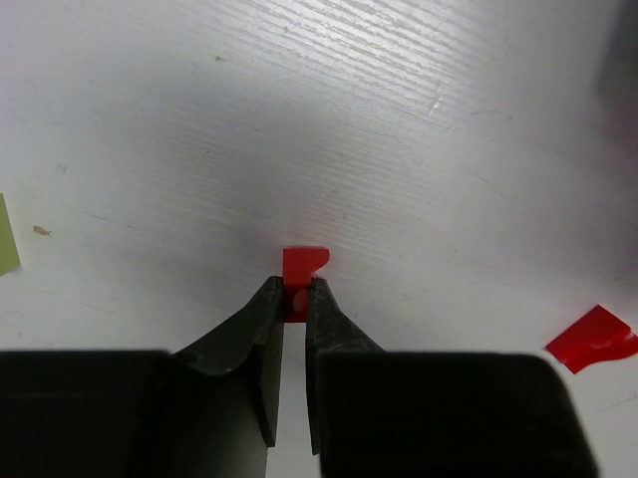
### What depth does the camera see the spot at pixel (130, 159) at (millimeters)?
151 millimeters

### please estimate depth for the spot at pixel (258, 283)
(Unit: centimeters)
17.3 centimeters

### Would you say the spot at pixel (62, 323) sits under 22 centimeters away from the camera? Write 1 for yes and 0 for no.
1

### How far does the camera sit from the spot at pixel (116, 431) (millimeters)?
30 millimeters

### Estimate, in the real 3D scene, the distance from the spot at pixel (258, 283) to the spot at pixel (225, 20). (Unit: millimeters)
103 millimeters

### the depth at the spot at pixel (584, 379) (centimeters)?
20.0 centimeters

